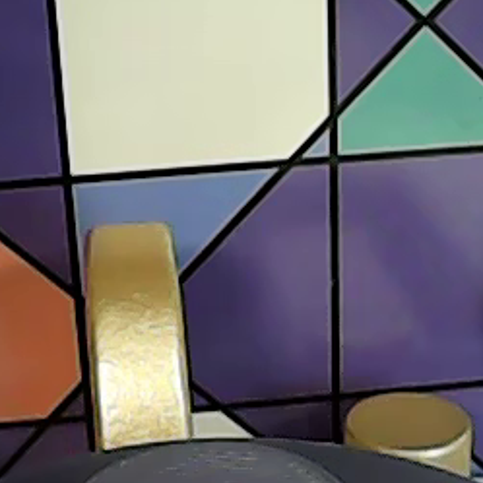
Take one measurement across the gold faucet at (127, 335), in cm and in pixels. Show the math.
Real span ≈ 1.8 cm
Endpoints: (87, 339), (184, 331)
Apparent span = sqrt((184 - 87)^2 + (339 - 331)^2) = 97 px
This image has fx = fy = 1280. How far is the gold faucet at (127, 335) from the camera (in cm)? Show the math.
Depth = focal length * real span / apparent span = 1280 * 1.8 / 97 = 23.8 cm
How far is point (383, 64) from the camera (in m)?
0.283
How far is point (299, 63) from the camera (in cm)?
28.1
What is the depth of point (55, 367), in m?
0.307
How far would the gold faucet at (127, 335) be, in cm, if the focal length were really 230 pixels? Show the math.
Depth = focal length * real span / apparent span = 230 * 1.8 / 97 = 4.3 cm
